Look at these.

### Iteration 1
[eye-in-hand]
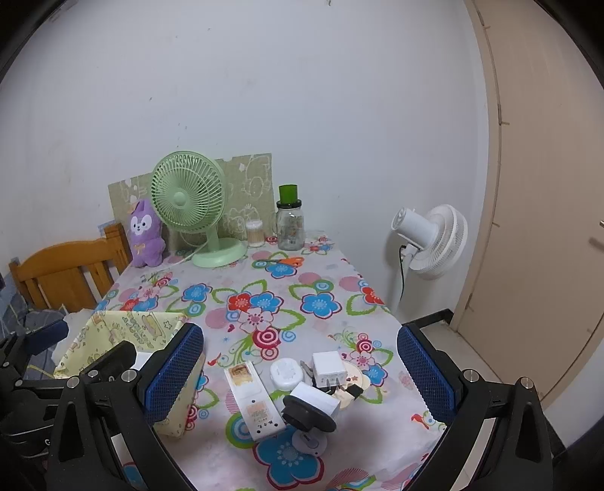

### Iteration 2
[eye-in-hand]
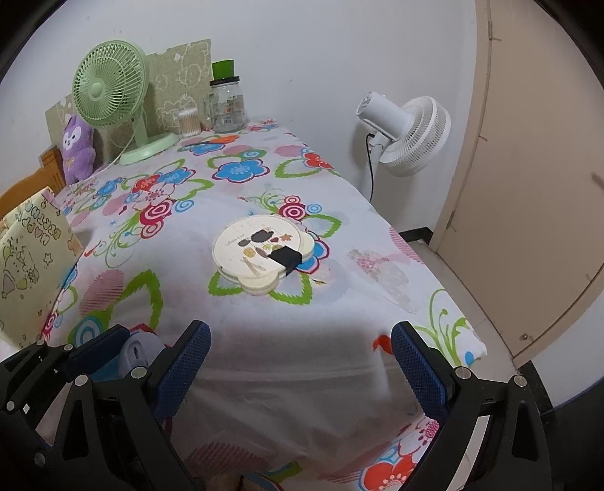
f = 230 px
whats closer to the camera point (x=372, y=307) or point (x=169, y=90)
point (x=372, y=307)
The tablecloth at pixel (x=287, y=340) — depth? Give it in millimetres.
132
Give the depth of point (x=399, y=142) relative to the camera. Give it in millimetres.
563
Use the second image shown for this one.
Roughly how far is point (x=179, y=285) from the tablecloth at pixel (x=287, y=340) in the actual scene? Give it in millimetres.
94
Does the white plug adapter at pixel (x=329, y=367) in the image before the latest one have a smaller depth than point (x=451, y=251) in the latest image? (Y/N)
Y
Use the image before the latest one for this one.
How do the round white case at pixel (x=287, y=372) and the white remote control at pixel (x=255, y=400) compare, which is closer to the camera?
white remote control
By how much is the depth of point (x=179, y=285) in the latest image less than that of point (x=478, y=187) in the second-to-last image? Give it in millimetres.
728
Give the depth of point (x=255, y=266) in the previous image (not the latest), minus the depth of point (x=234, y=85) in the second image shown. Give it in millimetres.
199
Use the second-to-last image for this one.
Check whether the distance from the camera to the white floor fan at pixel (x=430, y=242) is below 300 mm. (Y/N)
N
